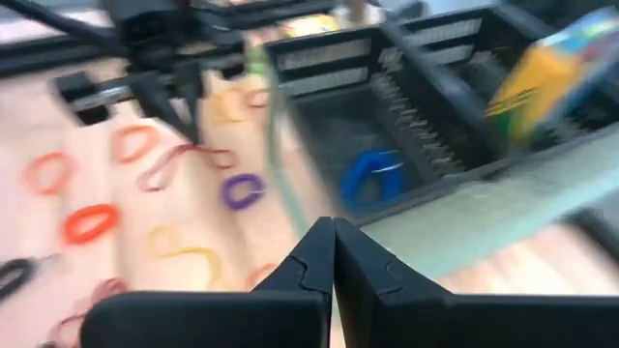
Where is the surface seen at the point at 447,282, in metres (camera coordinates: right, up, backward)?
(0.153, -0.116, -0.339)

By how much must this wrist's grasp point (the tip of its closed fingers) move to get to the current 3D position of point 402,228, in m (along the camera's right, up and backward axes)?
(0.053, -0.017, -0.100)

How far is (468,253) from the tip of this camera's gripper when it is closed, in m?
0.134

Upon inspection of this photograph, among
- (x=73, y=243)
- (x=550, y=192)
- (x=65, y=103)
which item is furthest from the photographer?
(x=73, y=243)

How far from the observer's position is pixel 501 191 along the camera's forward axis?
0.746 feet

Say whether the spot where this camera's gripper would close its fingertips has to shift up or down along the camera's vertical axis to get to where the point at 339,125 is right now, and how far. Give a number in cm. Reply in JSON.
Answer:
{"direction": "up", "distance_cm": 6.1}

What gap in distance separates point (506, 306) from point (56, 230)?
1.486 ft

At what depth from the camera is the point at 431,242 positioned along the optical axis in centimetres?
20.4

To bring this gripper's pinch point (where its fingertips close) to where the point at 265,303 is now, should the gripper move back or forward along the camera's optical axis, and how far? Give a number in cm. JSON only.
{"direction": "back", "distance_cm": 7.4}

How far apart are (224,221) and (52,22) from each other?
0.427 m

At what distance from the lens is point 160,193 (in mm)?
392

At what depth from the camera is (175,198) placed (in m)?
0.389

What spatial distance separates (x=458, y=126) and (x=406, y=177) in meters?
0.050

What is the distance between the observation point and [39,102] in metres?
0.477

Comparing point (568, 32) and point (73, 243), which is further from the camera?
point (73, 243)

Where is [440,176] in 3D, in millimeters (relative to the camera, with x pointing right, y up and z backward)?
(97, 0, -226)

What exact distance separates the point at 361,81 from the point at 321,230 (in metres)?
0.218

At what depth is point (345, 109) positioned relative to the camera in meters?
0.273

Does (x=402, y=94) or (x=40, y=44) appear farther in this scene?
(x=40, y=44)

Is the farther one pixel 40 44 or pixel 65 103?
pixel 40 44

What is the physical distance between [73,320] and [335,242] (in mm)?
348

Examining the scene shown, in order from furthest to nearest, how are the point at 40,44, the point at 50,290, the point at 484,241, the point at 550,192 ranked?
the point at 40,44 → the point at 50,290 → the point at 550,192 → the point at 484,241

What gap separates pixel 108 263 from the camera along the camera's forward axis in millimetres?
340

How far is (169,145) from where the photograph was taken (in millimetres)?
437

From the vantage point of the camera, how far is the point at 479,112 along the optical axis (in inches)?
7.64

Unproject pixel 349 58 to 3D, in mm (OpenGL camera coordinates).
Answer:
(36, 99, -263)

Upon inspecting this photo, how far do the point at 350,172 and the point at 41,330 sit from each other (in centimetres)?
33.4
